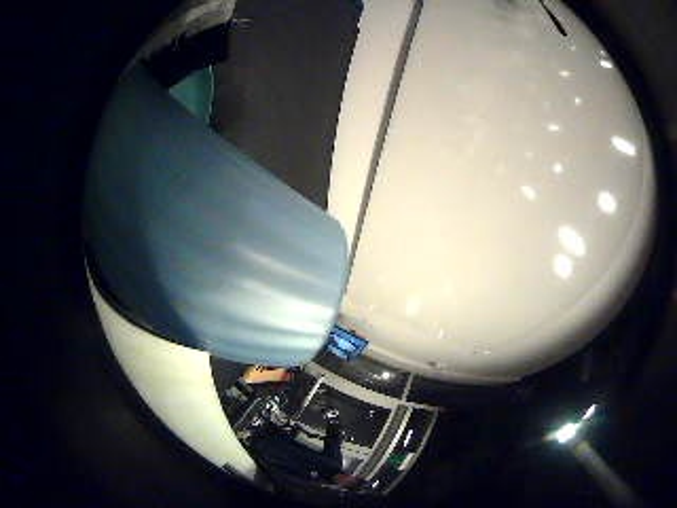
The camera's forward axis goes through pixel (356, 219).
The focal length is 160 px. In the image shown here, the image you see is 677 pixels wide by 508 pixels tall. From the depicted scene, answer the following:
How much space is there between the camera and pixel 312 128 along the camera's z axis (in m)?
0.37

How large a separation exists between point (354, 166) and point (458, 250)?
0.49 metres

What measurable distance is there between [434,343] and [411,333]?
23.5 centimetres

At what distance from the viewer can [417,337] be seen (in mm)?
1001

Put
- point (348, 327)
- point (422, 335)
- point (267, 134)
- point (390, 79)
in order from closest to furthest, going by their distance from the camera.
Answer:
point (267, 134) < point (390, 79) < point (422, 335) < point (348, 327)

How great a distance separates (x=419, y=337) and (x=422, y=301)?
0.51 metres

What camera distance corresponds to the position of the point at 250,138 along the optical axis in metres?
0.23

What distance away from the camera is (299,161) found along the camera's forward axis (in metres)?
0.37

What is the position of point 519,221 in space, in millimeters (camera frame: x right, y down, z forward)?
(493, 22, 421)

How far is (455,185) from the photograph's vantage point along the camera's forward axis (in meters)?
0.46

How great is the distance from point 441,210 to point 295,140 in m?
0.48

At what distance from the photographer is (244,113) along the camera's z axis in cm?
19.5

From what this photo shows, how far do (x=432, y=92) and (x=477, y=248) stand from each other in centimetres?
54.1

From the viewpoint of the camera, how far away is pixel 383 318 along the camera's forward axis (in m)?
1.00

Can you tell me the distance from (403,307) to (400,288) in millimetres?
188

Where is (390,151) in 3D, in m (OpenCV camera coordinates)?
(0.055, -0.199, 0.486)

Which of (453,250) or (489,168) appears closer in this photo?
(489,168)

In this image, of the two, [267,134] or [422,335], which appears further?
[422,335]

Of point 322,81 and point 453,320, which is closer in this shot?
point 322,81

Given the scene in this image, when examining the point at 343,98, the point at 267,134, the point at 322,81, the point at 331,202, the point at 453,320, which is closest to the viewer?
the point at 267,134

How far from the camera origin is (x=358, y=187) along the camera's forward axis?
58.1cm

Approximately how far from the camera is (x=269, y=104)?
233 millimetres

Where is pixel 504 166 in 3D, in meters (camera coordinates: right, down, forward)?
(0.382, -0.141, 0.373)
